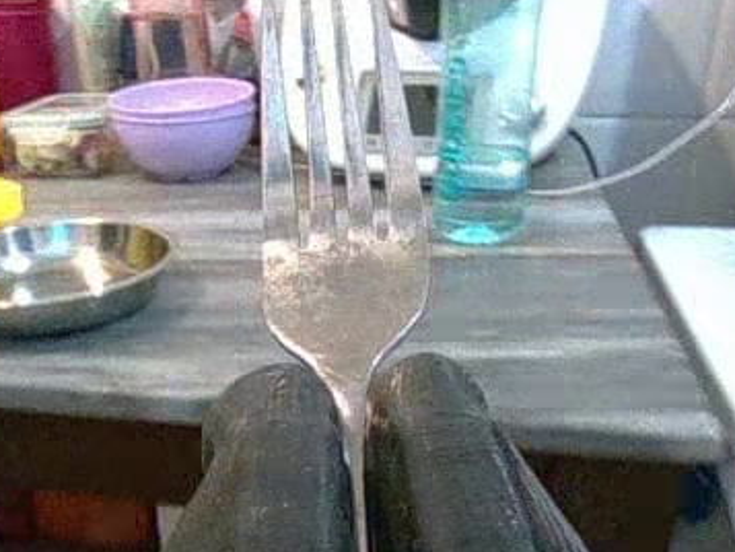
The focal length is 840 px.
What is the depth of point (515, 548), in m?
0.06
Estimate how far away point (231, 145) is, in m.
0.80
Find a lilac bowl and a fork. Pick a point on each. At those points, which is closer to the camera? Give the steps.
Lilac bowl: pixel (202, 147), depth ≈ 77.8 cm
Fork: pixel (344, 266), depth ≈ 11.9 cm
Compare the depths: 11.9 < 77.8
Closer to the camera: fork
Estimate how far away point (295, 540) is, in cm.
6.3
